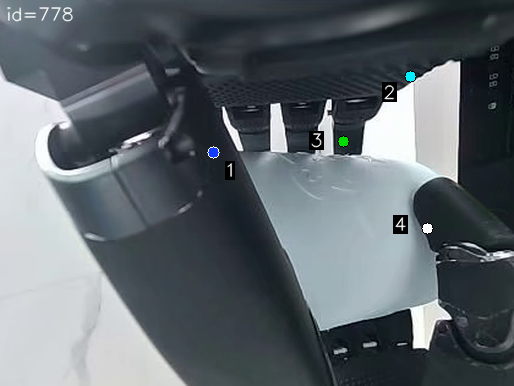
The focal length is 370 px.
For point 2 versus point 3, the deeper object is point 3.
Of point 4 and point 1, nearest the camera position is point 1.
